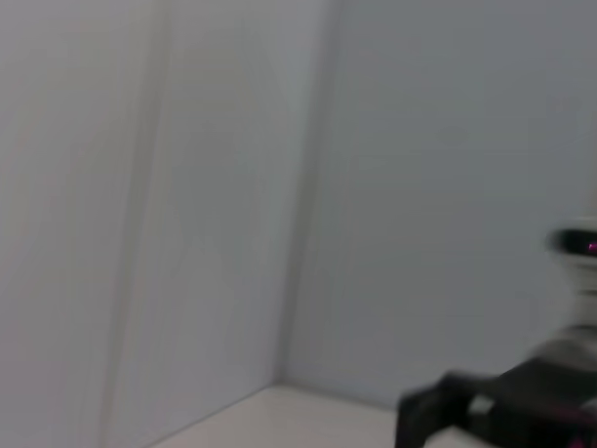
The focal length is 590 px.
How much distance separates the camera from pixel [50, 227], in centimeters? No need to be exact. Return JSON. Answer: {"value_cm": 51}
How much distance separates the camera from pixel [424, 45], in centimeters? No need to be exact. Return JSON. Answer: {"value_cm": 86}
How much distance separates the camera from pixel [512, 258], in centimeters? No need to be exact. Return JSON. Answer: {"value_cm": 81}
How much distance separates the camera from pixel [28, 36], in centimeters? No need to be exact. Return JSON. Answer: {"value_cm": 45}
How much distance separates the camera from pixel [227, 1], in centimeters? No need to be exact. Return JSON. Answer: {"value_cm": 68}
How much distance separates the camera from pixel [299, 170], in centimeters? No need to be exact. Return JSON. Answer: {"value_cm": 91}
